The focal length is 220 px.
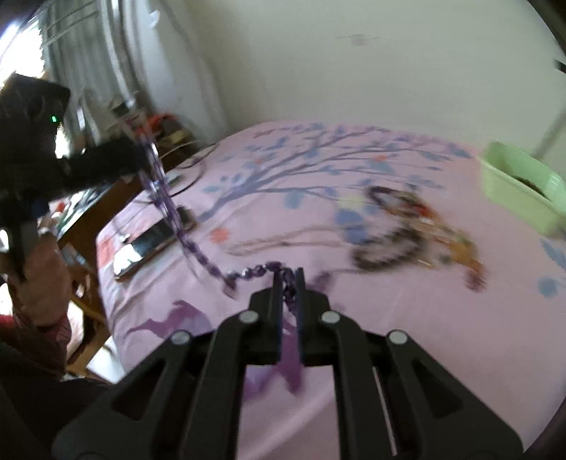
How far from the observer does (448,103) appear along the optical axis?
0.901 feet

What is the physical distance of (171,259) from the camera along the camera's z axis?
26.9cm

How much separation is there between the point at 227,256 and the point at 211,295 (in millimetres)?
54

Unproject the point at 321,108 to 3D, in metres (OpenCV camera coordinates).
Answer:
(0.090, -0.294, 0.495)

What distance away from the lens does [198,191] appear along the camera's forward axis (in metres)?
0.398

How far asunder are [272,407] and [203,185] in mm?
393

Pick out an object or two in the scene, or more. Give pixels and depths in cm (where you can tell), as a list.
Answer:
- phone (152, 241): 30.2 cm
- purple bead necklace (169, 209)
- pink sheet (389, 318): 15.0 cm

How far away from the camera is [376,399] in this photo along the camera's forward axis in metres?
0.042

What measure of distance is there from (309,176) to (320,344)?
0.970 feet

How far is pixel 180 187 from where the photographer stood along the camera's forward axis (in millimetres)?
442

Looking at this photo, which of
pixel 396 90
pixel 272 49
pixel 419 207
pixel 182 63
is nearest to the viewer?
pixel 419 207

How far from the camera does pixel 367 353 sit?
60 millimetres

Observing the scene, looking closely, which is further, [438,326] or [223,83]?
[223,83]

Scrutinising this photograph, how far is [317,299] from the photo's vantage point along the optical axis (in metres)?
0.094

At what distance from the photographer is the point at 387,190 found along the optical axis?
0.877 ft

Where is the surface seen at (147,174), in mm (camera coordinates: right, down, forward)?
(-67, -24, 88)

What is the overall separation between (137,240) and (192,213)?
11.5cm
